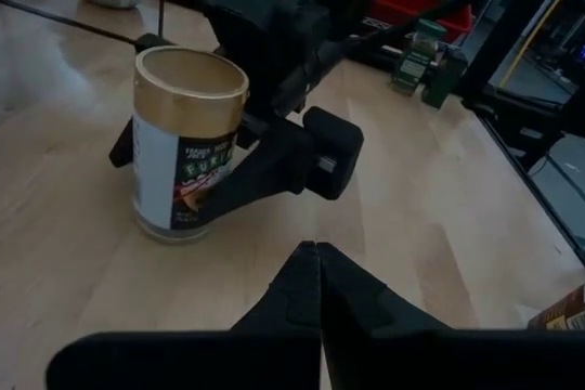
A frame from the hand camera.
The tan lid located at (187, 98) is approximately 5.6 centimeters in width.
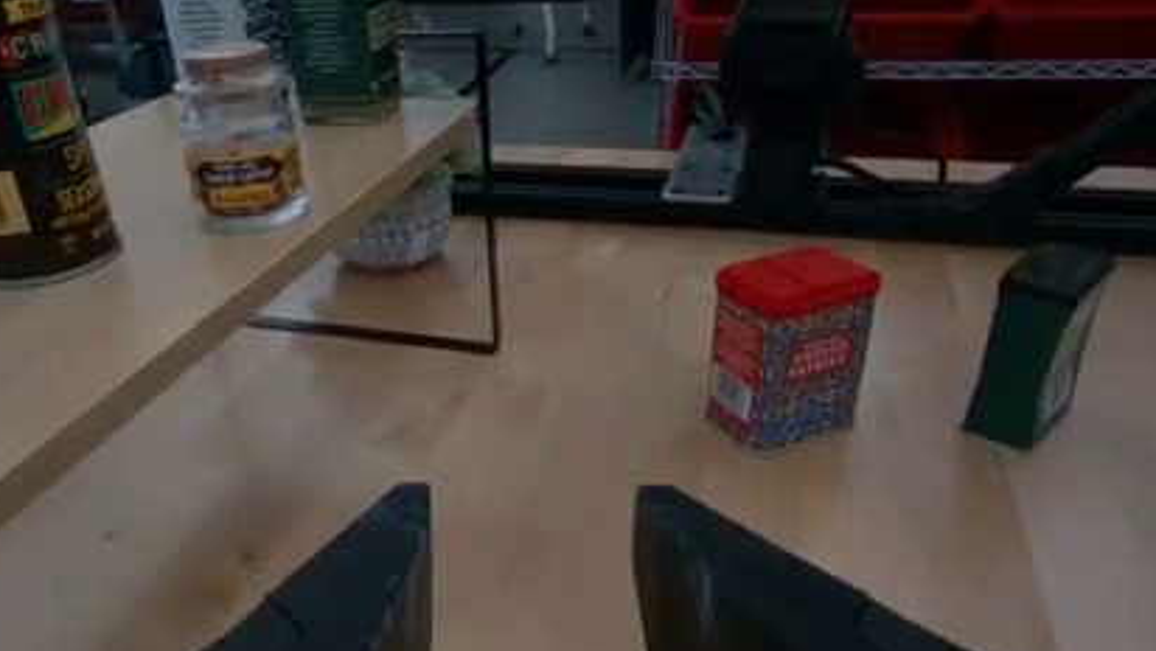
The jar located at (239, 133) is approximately 3.8 centimeters in width.
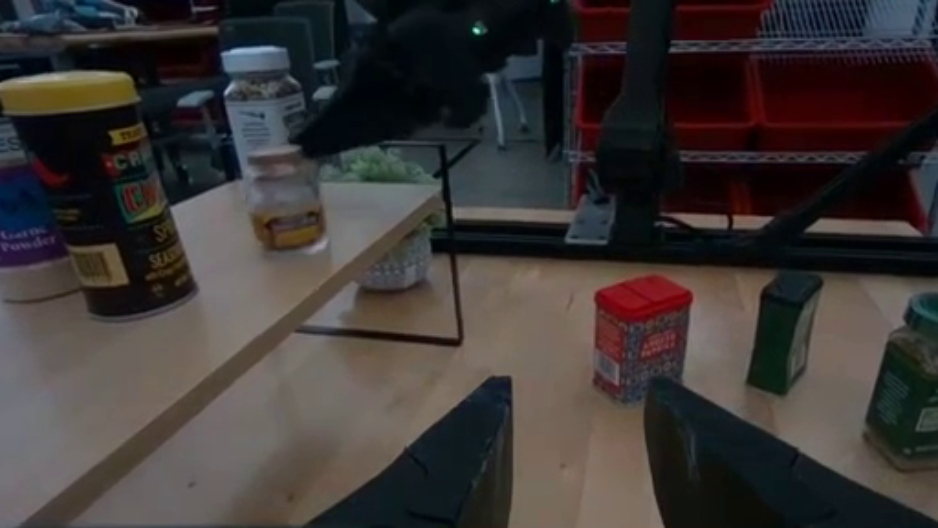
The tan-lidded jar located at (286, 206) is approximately 4.0 centimeters in width.
